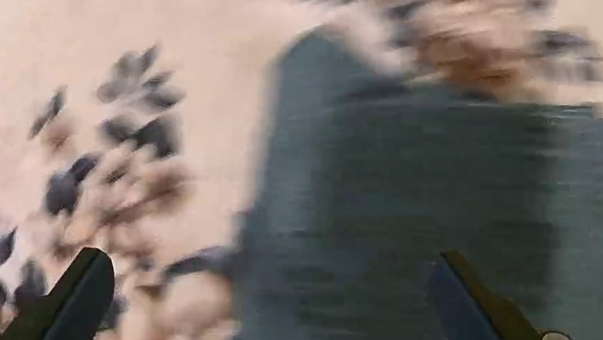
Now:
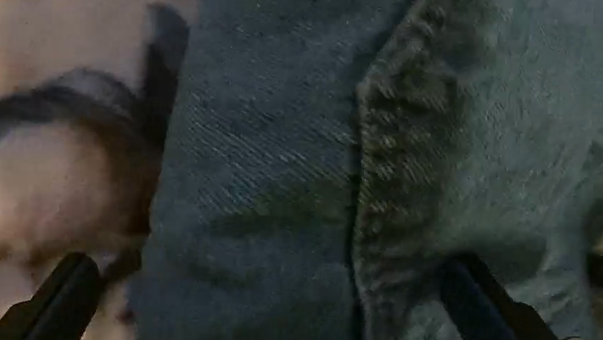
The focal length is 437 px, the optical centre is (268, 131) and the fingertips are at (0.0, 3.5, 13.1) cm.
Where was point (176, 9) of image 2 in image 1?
[253, 211]
